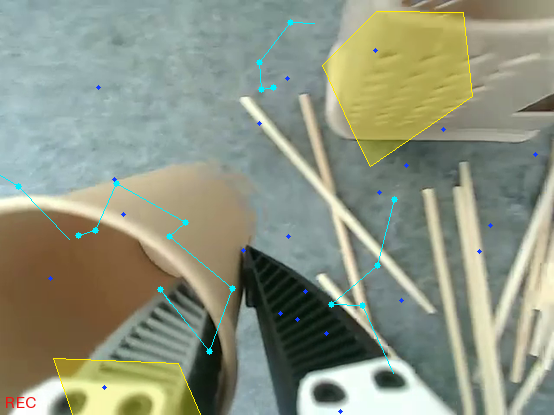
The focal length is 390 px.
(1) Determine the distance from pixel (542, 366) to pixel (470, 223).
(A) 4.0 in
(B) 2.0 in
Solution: A
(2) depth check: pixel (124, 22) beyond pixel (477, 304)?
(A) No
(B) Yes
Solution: B
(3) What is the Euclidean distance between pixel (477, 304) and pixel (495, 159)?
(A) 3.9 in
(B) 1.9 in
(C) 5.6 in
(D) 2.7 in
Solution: A
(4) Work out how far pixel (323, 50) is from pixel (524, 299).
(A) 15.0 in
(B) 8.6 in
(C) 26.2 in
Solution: B
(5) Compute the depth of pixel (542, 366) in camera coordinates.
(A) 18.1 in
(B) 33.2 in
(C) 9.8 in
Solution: C
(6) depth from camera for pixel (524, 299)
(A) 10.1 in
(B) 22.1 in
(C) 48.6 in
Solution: A
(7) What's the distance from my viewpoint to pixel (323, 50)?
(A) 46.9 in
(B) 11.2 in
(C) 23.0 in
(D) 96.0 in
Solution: B
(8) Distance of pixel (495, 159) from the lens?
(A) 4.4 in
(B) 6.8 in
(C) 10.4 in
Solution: C
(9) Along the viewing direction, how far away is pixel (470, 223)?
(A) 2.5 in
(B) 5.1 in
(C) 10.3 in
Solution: C
